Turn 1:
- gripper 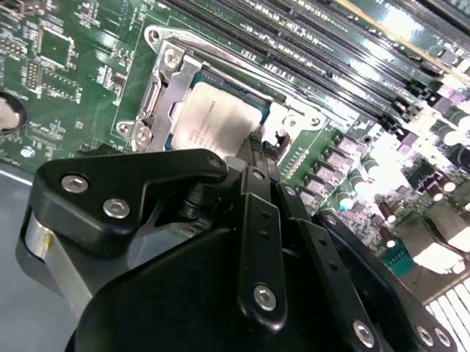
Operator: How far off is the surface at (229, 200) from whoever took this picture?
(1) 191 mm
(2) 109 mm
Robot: (2)
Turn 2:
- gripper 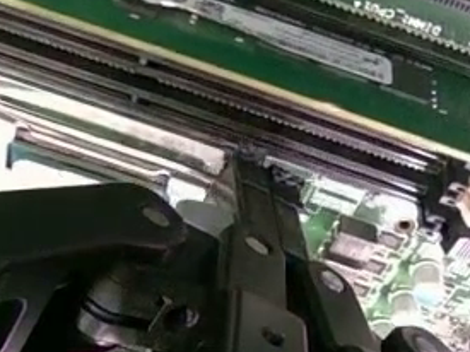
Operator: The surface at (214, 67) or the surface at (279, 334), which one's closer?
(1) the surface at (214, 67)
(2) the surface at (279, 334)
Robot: (2)
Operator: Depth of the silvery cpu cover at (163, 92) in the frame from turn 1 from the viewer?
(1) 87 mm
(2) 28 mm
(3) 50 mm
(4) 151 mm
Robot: (4)
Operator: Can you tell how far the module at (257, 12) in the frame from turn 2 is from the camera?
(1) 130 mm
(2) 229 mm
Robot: (1)
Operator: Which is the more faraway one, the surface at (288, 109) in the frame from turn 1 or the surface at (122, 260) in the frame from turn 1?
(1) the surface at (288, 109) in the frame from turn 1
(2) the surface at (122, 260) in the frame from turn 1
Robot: (1)
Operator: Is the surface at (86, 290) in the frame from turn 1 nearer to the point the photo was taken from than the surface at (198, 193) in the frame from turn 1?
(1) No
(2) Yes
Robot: (2)
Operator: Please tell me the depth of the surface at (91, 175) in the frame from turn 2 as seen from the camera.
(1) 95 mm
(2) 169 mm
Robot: (2)
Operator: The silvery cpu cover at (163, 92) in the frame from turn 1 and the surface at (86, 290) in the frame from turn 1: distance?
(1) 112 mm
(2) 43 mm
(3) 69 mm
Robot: (1)
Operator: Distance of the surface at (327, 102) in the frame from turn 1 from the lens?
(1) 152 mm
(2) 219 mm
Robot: (1)
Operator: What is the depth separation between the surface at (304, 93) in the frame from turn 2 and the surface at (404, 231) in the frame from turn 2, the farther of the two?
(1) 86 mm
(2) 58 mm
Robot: (2)
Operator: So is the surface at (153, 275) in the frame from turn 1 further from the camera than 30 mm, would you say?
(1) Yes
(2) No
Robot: (1)
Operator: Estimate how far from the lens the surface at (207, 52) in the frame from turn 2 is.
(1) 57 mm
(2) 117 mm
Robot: (2)
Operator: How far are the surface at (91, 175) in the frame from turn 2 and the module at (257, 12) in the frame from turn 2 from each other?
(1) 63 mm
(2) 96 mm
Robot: (1)
